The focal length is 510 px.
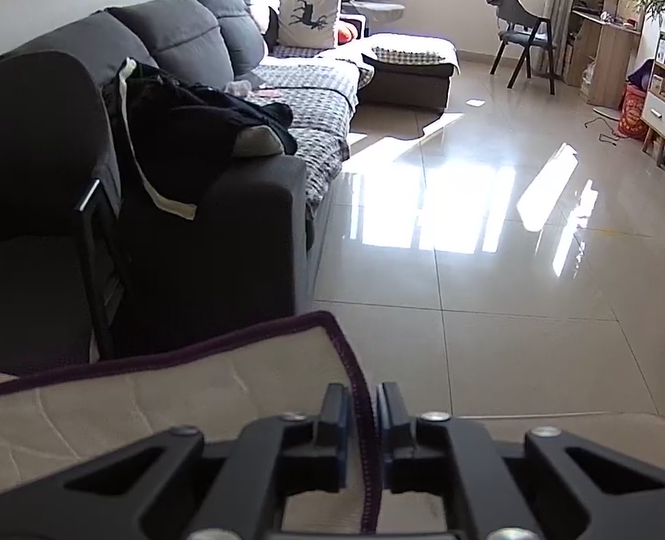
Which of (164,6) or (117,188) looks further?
(164,6)

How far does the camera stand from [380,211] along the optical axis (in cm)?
186.3

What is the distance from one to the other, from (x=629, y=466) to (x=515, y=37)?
12.872 feet

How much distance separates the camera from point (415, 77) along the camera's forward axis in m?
2.624

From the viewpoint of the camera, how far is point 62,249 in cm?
92.9

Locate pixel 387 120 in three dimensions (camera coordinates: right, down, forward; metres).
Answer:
(0.291, -0.809, 2.663)

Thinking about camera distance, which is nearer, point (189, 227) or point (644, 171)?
point (189, 227)

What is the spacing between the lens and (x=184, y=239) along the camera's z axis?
966 mm

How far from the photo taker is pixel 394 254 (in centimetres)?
164.5

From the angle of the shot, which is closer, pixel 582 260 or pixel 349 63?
pixel 582 260

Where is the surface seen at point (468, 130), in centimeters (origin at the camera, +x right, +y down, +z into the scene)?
(72.8, -75.7, 262.1)

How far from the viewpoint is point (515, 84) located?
3.501 m

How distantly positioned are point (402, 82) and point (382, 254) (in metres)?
1.411

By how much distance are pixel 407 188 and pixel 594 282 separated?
846 millimetres

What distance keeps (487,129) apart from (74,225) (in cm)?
244.9

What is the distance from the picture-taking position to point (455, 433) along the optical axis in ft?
0.289

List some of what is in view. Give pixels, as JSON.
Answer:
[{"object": "beige towel", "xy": [112, 416]}]

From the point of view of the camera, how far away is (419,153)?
2325 millimetres
